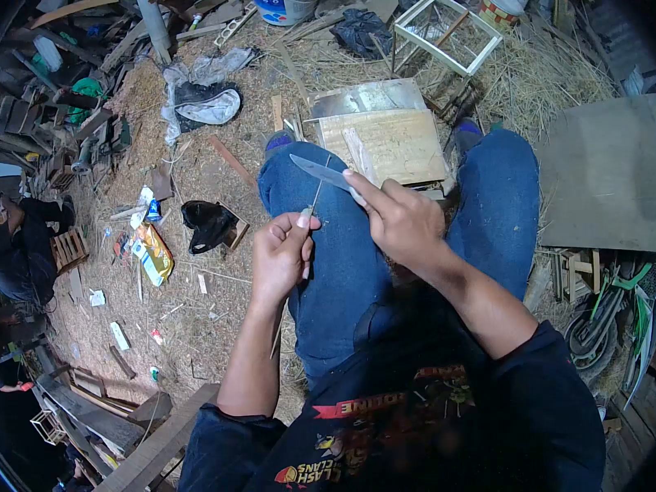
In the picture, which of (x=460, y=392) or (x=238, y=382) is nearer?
(x=460, y=392)

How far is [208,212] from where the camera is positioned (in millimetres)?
740

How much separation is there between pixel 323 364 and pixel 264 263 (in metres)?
0.225

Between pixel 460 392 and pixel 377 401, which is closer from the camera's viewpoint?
pixel 460 392

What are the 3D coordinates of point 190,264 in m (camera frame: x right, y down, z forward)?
(-0.562, 0.075, 0.927)

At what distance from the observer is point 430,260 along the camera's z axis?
0.997 ft

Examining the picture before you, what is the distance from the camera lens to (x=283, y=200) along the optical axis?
34.2 centimetres

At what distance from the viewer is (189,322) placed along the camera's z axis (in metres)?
0.937

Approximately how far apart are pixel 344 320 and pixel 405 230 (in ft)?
0.555

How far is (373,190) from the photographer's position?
307mm

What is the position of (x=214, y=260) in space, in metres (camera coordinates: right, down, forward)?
(-0.433, 0.055, 0.900)

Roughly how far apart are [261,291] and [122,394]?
71.88 inches

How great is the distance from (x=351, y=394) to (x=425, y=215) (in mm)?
263

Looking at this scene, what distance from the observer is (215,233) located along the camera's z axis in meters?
0.740

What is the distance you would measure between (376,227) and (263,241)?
5.58 inches

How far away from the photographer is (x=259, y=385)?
1.021ft

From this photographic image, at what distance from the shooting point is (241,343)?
0.305 meters

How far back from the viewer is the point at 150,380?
3.374 feet

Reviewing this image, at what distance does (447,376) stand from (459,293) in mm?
108

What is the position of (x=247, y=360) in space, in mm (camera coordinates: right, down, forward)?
(-108, 154, 304)
